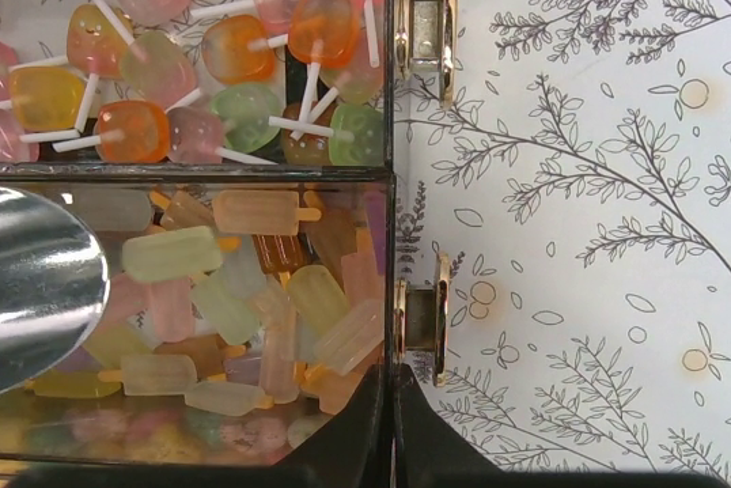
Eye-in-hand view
(1) Tell me how far the end effector's fingertips are from the shiny metal scoop near <33, 267>.
Solution: The fingertips are 0.109 m from the shiny metal scoop near <33, 267>.
